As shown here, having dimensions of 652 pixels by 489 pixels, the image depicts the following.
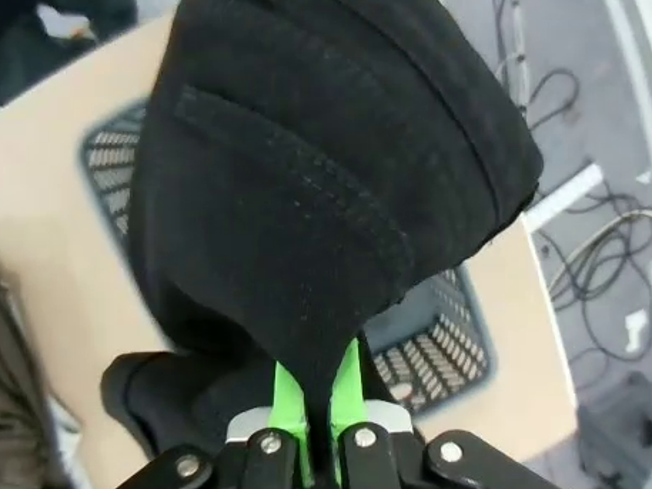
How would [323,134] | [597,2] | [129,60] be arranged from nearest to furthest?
1. [323,134]
2. [129,60]
3. [597,2]

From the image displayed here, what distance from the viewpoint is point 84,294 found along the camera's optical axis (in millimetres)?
469

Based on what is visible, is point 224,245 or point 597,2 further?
point 597,2

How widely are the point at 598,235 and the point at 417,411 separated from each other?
1.34 m

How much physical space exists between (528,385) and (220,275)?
50.5 centimetres

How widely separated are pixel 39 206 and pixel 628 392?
181.3cm

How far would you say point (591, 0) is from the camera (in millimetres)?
1329

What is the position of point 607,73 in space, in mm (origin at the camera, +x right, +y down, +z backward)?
(864, -532, -1381)

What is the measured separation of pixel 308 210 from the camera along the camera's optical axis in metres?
0.12

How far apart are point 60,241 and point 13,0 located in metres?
0.31

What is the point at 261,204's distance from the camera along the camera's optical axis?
12.1cm

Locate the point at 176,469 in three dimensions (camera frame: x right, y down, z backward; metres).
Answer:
(-0.030, 0.044, -0.093)

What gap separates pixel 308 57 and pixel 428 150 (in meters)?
0.04

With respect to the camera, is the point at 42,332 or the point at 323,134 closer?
the point at 323,134

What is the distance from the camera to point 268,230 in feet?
0.40

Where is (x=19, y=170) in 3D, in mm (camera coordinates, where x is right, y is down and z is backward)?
(-297, -72, -438)

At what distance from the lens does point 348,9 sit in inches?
4.94

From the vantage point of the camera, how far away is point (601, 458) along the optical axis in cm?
148.7

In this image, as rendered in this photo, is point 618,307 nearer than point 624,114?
No

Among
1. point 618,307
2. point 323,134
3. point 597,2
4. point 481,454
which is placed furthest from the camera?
point 618,307

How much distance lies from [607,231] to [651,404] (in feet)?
2.02

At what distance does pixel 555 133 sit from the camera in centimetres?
140.5

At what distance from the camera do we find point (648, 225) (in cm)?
148.3
